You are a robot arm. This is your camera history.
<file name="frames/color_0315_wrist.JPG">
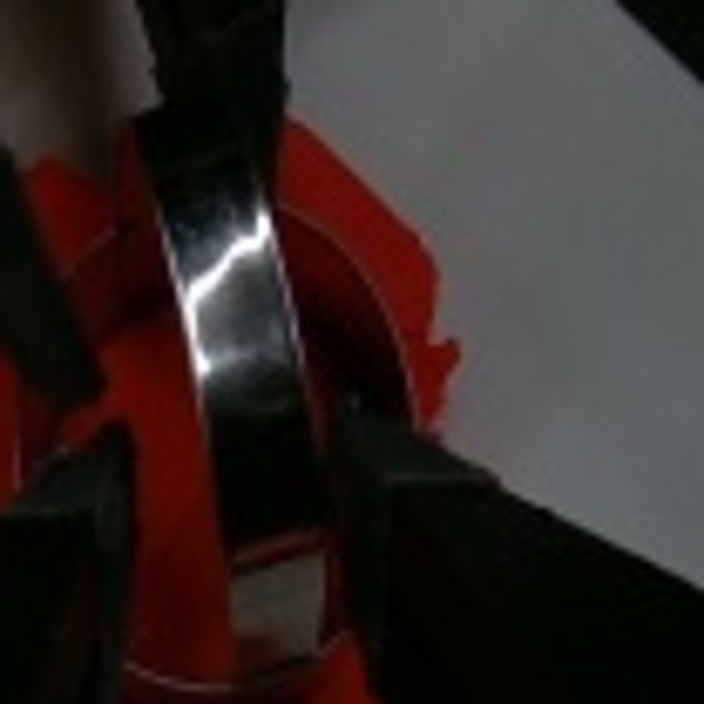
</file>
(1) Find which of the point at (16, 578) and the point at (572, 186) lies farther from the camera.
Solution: the point at (572, 186)
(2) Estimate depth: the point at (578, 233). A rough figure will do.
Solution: 182mm
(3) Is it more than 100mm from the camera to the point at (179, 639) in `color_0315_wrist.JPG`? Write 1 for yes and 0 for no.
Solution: 1
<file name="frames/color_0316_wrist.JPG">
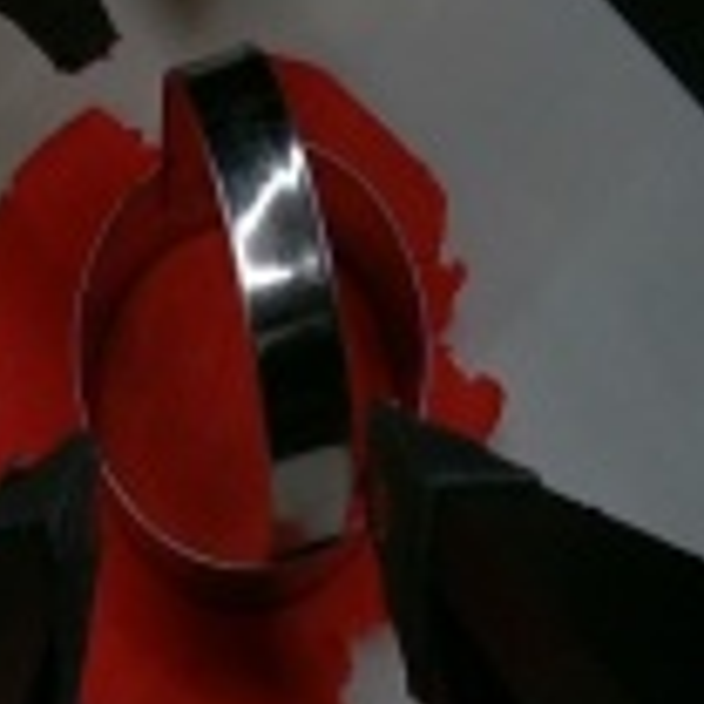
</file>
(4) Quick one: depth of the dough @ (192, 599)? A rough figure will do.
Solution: 169mm
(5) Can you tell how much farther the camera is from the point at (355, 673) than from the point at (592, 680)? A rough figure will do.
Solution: 87mm
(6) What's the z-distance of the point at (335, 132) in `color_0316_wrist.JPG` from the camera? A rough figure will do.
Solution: 192mm
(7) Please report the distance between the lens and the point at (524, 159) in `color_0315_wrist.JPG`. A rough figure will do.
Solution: 185mm
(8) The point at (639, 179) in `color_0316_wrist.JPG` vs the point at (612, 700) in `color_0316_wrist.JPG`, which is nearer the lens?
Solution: the point at (612, 700) in `color_0316_wrist.JPG`
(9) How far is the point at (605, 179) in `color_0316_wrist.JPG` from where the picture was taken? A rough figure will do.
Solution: 200mm
